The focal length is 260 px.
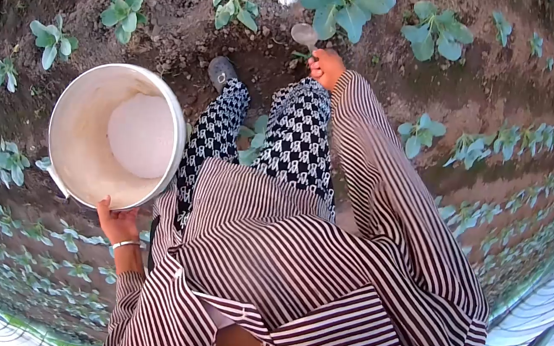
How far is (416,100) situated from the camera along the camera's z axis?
3.774 feet

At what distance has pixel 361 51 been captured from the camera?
98.9 cm

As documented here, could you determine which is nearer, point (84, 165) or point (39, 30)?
point (84, 165)

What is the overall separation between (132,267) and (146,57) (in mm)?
890

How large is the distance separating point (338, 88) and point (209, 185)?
0.990ft

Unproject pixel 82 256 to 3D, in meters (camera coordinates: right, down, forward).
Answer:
(-1.566, 0.743, 1.602)

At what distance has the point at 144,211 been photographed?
684 millimetres

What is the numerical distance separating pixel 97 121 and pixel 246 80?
687mm

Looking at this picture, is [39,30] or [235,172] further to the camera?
[39,30]

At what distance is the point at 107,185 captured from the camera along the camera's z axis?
22.47 inches

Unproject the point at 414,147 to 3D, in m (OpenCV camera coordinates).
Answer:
(0.735, -0.120, 1.214)

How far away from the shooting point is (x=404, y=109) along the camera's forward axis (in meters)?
1.147

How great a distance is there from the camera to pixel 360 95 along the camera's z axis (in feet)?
1.412

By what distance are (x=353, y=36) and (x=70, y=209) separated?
193.3 cm

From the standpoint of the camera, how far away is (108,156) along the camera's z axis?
2.148ft

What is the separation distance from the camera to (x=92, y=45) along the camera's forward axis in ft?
2.566

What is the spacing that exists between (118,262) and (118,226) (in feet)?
0.241

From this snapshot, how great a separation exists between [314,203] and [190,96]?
871 mm

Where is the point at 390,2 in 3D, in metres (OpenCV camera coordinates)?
(0.418, -0.560, 0.675)

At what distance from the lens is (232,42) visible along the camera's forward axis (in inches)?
37.02
